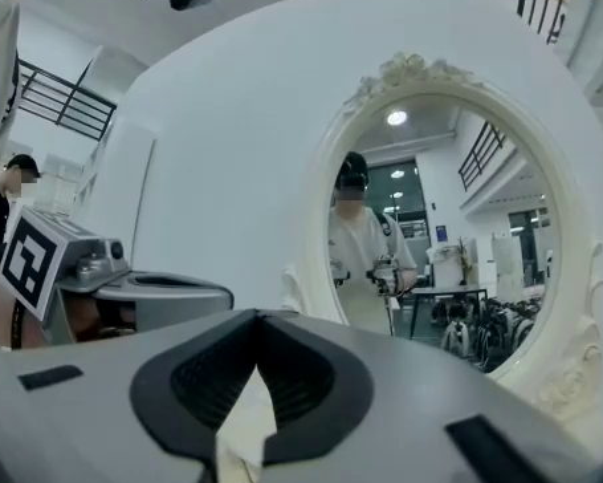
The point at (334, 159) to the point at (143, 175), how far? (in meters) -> Roughly 1.039 m.
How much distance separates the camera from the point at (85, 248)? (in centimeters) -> Roughly 10.7 cm.
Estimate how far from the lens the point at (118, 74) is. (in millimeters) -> Roughly 2135 mm.
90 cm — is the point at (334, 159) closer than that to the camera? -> Yes.
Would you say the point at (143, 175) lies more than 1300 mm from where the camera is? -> No.
